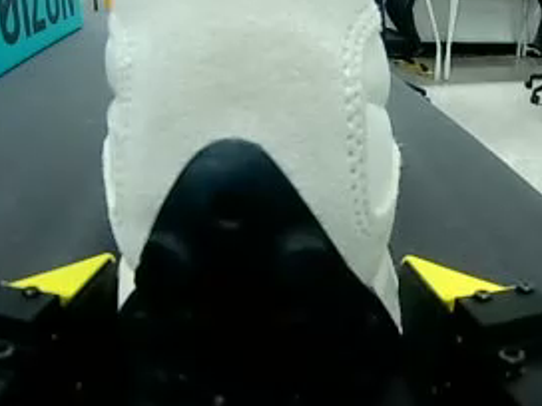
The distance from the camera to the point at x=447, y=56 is two hundred seventy-nine centimetres.
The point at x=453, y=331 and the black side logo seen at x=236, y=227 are five centimetres apart.
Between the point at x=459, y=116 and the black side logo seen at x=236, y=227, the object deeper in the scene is the point at x=459, y=116.
